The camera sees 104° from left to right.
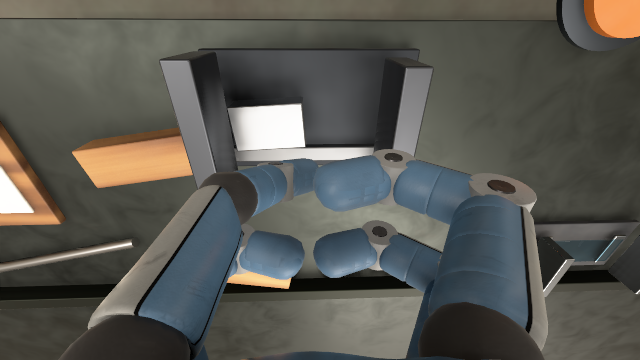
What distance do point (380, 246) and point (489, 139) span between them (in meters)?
0.307

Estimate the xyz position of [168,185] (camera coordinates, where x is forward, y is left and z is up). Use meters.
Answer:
(0.349, 0.208, -0.008)

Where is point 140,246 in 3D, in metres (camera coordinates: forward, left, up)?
(0.407, 0.287, -0.106)

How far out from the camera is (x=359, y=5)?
963 millimetres

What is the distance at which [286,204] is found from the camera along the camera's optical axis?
0.373 m

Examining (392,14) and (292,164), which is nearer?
(292,164)

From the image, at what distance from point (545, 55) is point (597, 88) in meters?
0.088

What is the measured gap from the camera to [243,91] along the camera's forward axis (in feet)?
0.878

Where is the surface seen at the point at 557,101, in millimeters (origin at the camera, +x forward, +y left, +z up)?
(307, -287, 95)

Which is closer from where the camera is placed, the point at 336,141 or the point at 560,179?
the point at 336,141

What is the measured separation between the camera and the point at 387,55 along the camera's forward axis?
0.835 ft

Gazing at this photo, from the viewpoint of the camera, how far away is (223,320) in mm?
523

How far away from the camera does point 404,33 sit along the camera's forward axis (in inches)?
10.37

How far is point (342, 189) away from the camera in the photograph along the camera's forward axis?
0.083 meters

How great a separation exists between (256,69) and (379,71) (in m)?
0.126

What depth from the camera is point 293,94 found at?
0.890ft

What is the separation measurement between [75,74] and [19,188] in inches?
7.36

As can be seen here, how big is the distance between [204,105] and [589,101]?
434 millimetres

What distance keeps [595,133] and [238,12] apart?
3.549ft

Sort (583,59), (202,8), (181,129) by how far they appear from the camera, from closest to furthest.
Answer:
(181,129) < (583,59) < (202,8)

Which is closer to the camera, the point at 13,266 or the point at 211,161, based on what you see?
the point at 211,161

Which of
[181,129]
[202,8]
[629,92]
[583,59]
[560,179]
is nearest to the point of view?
[181,129]

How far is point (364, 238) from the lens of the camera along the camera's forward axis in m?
0.109
